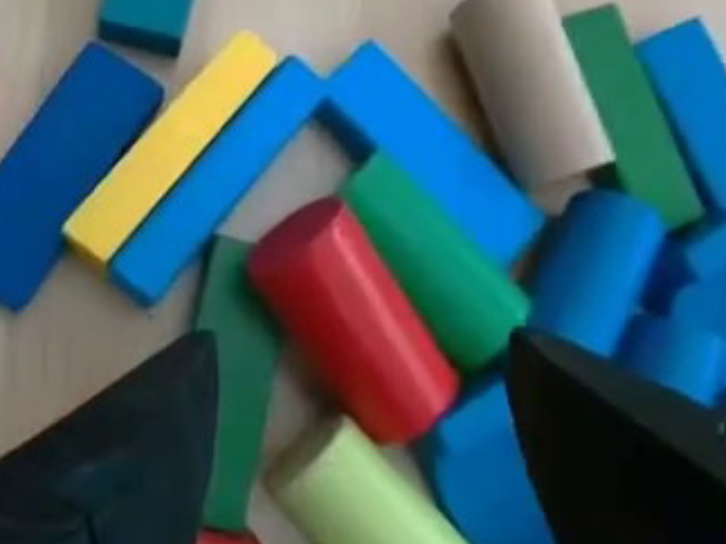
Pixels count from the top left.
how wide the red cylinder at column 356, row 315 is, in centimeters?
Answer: 2.9
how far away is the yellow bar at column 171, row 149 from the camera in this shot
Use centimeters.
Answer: 18.9
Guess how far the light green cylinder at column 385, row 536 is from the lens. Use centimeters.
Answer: 17.9
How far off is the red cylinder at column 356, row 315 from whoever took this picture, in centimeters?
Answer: 17.7
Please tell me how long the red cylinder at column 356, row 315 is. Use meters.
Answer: 0.064
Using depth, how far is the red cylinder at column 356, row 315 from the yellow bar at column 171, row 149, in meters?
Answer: 0.064
